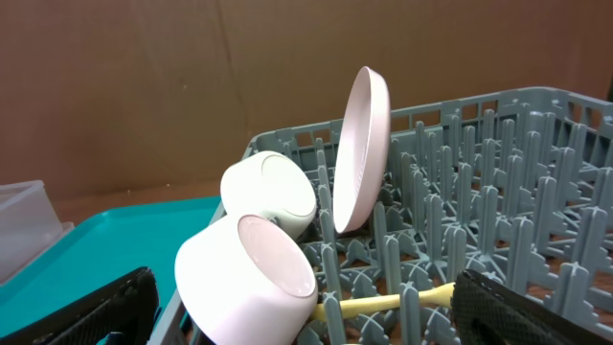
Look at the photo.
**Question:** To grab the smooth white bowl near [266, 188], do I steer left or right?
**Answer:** left

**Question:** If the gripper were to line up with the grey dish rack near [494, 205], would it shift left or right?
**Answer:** right

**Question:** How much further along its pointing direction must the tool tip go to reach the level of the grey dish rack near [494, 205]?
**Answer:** 18.3 cm

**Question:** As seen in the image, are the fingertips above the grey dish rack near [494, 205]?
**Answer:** no

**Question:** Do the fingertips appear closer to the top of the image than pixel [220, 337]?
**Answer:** yes

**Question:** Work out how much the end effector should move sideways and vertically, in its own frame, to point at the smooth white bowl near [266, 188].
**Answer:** 4.0 cm to the left; 7.9 cm down

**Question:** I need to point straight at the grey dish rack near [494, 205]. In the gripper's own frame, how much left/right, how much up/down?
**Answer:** 18.0 cm to the right; 8.0 cm down

